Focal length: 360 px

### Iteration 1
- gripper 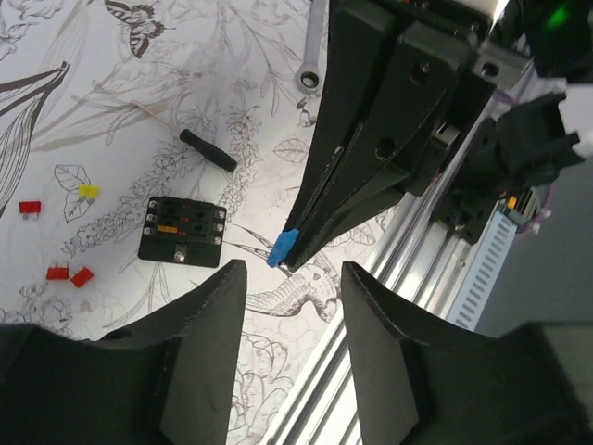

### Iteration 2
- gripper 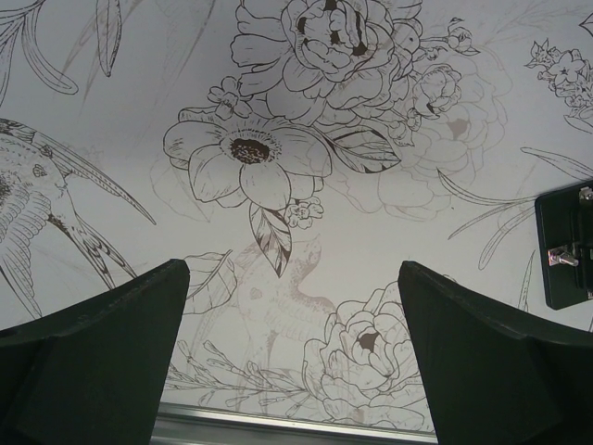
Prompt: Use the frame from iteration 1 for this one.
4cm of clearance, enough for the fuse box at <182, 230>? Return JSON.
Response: {"answer": false}

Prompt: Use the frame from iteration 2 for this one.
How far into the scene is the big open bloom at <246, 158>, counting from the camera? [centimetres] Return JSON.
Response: {"answer_cm": 21.9}

